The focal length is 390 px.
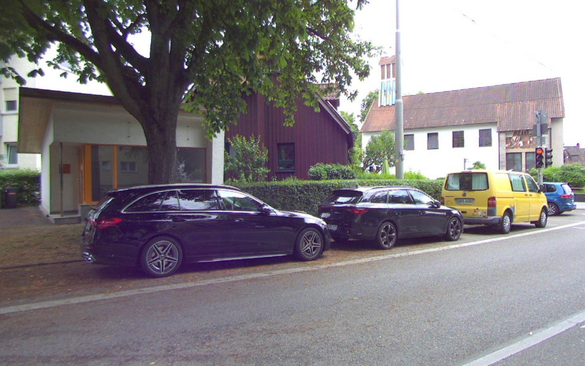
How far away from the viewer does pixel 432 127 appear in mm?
54974

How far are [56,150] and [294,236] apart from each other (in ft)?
34.6

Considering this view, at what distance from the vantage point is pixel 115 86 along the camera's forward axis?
8.49 meters

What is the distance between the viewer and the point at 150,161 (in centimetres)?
902

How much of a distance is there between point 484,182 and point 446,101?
48.6 m

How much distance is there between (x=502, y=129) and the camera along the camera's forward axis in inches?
1922

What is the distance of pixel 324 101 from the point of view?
743 inches

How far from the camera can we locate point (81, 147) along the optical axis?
13.2 metres

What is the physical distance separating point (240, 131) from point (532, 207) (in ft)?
39.8

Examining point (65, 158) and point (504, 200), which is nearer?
point (504, 200)

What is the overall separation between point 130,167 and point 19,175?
16.6 feet

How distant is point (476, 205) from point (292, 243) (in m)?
7.39

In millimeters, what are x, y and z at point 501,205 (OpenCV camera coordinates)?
(6476, 671, 12347)

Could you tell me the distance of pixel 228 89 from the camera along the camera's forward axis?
420 inches

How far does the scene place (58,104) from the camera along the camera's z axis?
12.0m

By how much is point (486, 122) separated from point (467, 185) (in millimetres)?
42780

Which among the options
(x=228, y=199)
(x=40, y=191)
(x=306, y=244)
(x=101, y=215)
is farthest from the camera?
(x=40, y=191)

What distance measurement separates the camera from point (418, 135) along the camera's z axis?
55.9 m

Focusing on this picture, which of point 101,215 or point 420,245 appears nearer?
point 101,215

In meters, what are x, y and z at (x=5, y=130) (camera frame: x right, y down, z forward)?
(-15.11, -2.65, 20.43)

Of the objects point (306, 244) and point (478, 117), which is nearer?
point (306, 244)

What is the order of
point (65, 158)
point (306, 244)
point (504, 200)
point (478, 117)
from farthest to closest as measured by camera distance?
point (478, 117)
point (65, 158)
point (504, 200)
point (306, 244)

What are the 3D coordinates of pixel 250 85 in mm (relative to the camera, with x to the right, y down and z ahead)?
(-927, -2067, 8680)
